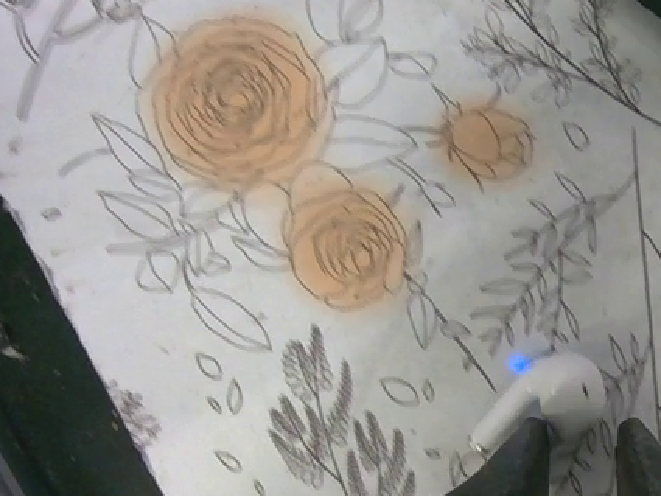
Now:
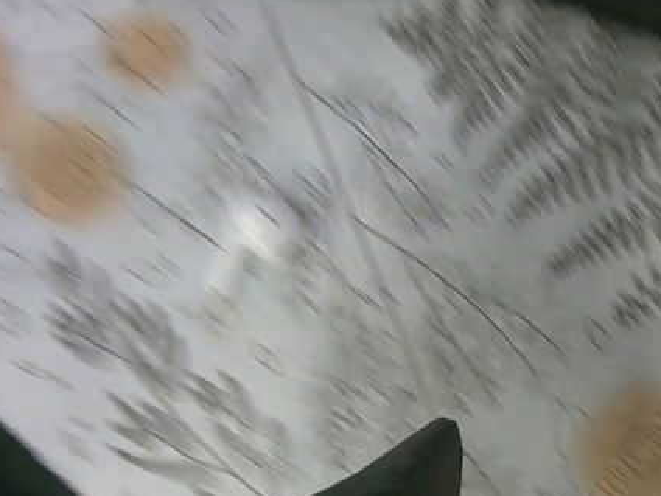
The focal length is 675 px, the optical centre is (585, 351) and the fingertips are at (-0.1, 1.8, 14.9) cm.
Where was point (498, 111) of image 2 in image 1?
out of view
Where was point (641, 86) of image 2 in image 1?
out of view
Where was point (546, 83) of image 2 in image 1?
out of view
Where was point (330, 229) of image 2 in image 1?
[625, 407]
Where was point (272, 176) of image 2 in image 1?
[579, 325]
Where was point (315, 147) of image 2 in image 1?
[643, 316]
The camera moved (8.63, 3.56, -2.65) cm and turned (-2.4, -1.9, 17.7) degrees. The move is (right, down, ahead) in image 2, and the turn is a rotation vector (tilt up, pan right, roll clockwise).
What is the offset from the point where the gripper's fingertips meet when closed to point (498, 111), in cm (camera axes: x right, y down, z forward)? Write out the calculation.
Match in image 1: out of view, so can't triangulate
Depth: about 18.2 cm
Right of the camera = (x - centre x) * depth / focal length = (498 - 585) * 18.2 / 675 = -2.3 cm
Down from the camera = (y - centre y) * depth / focal length = (111 - 351) * 18.2 / 675 = -6.5 cm
From the fingertips = (right, down, depth) - fingertips = (-2.3, -6.5, 18.2) - (-0.1, 1.8, 14.9) = (-2.2, -8.3, 3.3) cm
Between the fingers? no
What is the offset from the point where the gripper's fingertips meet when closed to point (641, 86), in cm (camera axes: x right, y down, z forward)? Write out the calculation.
Match in image 1: out of view, so can't triangulate
Depth: about 18.3 cm
Right of the camera = (x - centre x) * depth / focal length = (641 - 585) * 18.3 / 675 = 1.5 cm
Down from the camera = (y - centre y) * depth / focal length = (86 - 351) * 18.3 / 675 = -7.2 cm
From the fingertips = (right, down, depth) - fingertips = (1.5, -7.2, 18.3) - (-0.1, 1.8, 14.9) = (1.6, -9.0, 3.4) cm
Between the fingers? no
